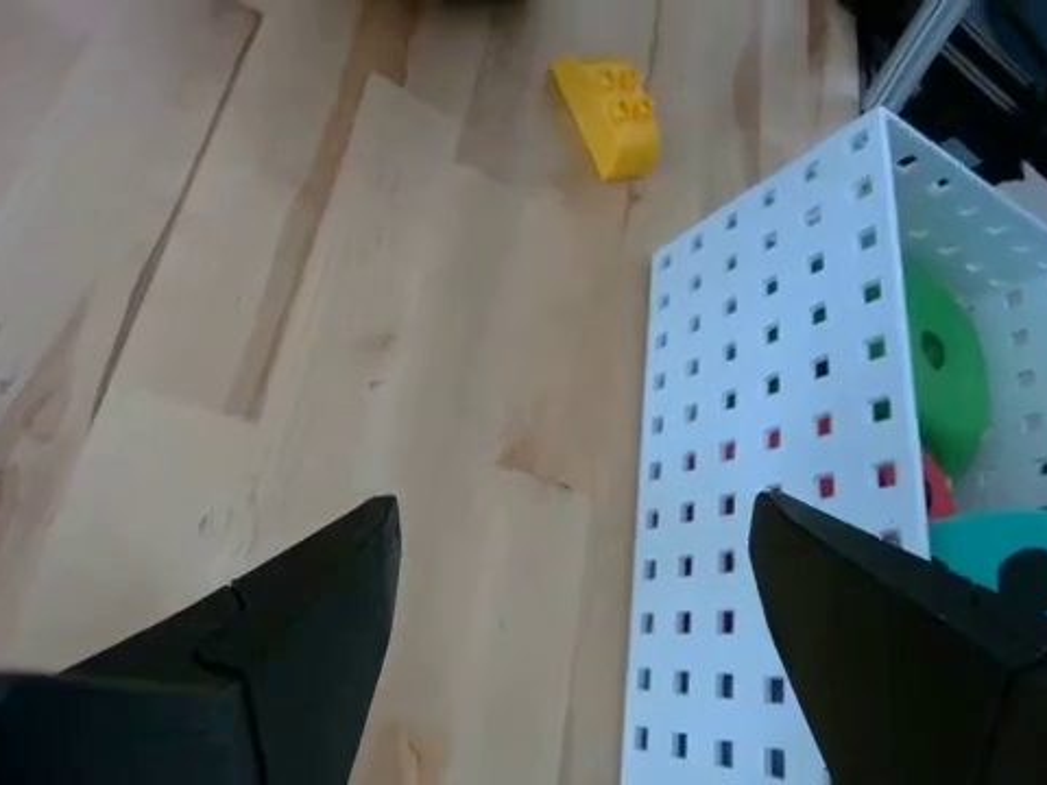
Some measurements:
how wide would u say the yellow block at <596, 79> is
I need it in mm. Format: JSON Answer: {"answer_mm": 35}
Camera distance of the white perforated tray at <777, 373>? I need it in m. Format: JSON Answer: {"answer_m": 0.246}
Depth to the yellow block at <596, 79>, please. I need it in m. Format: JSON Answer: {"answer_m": 0.326}
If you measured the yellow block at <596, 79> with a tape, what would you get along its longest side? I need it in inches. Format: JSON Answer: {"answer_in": 2.3}
